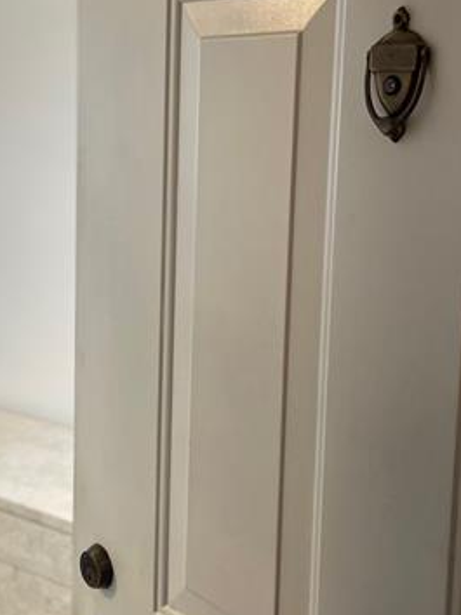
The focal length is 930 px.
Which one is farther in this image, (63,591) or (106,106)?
(63,591)

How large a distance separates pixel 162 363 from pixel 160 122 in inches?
9.6

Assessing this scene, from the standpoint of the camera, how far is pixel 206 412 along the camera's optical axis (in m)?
0.91

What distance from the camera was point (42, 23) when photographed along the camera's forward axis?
6.96ft

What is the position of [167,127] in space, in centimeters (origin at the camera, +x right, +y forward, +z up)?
(-6, 91, 18)

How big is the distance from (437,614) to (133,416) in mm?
385

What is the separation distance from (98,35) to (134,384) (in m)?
0.38

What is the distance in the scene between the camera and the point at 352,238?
2.46 feet

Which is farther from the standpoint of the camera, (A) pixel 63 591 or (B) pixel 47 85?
(B) pixel 47 85

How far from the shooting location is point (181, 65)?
34.9 inches

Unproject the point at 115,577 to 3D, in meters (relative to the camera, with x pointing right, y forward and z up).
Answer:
(-0.13, 1.05, -0.30)

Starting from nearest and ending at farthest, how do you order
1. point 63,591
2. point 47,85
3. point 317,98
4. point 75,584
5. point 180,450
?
point 317,98 < point 180,450 < point 75,584 < point 63,591 < point 47,85

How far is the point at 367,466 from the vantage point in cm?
77

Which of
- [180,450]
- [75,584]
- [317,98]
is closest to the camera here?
[317,98]

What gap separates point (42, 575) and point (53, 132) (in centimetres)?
101

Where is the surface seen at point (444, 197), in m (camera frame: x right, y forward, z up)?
(0.15, 0.69, 0.08)

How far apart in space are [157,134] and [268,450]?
0.33 m

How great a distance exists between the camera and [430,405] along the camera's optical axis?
0.72m

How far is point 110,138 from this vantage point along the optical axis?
3.20ft

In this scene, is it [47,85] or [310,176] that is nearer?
[310,176]

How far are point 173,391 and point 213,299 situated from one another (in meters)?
0.12

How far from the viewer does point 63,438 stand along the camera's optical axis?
2159 mm

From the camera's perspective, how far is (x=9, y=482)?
1.89 meters
